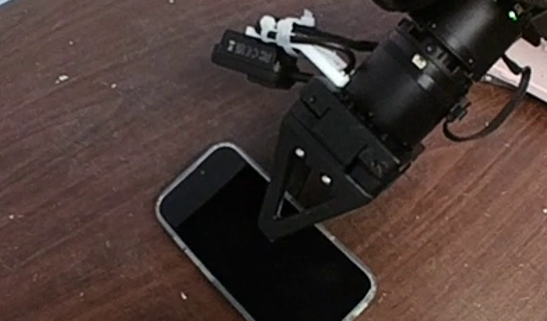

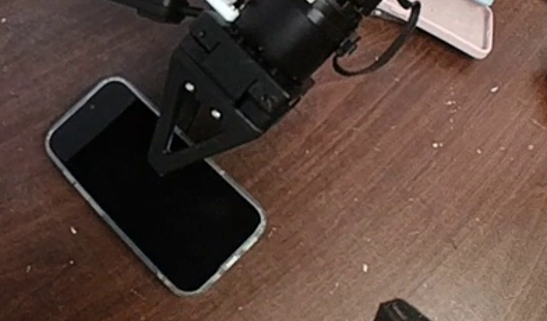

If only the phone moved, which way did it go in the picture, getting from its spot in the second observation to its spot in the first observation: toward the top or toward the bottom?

toward the bottom

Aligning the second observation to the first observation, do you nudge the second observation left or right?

right

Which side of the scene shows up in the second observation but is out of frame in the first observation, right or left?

right

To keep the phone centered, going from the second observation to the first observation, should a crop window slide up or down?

down

